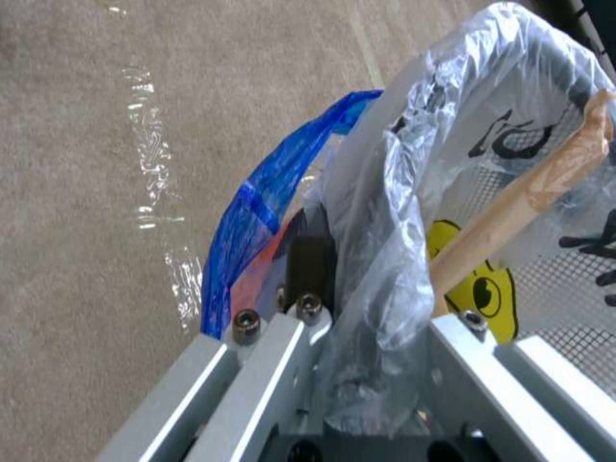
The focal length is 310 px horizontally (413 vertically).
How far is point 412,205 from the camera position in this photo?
0.12m

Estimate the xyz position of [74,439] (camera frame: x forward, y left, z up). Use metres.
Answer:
(0.312, 0.234, -0.157)

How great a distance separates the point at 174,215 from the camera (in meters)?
0.43

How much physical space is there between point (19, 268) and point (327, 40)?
616 mm

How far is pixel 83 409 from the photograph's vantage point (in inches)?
12.73

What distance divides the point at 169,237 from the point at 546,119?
1.323ft

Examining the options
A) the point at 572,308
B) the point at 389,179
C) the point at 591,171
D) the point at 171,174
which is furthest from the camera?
the point at 171,174

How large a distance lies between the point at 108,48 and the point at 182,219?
210 millimetres

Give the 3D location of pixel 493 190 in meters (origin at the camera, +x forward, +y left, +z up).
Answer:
(0.211, -0.125, 0.020)

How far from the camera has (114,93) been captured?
429mm

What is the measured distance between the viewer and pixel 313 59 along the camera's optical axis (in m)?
0.66

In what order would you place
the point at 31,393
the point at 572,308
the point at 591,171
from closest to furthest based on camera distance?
the point at 591,171
the point at 572,308
the point at 31,393

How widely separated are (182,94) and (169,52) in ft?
0.18

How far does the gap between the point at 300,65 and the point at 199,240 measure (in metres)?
0.35

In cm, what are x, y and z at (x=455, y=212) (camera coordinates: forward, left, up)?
(22.9, -10.8, 1.0)

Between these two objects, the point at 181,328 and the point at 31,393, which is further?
the point at 181,328

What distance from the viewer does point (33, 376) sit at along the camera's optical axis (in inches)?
12.18

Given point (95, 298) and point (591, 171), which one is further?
point (95, 298)

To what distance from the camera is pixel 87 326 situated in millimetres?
345

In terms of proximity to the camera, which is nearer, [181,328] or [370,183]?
[370,183]

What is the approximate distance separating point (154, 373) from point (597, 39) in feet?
7.26

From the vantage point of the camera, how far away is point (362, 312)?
0.346 ft

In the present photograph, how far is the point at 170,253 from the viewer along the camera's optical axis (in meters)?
0.41
